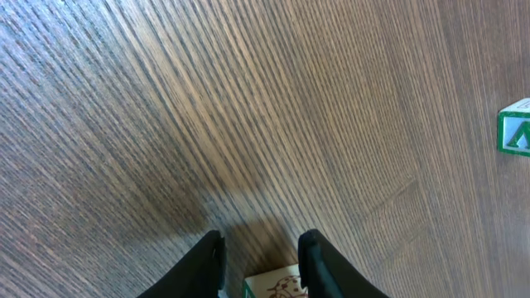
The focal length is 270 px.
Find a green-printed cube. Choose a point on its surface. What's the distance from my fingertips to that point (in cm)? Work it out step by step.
Where the fingertips would meet: pixel (263, 244), depth ≈ 9.5 cm
Green-printed cube: pixel (516, 128), depth ≈ 17.1 cm
Forward = object depth − fingertip depth = 17.1 − 9.5 = 7.6 cm
Right of the fingertips ≈ 16.1 cm
Down from the fingertips ≈ -4.7 cm
Straight-line distance = √(forward² + right² + down²) = √(7.6² + 16.1² + (-4.7)²) = 18.4 cm
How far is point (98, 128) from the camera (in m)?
0.08
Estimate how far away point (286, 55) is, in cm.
10.6
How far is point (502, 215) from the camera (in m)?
0.21
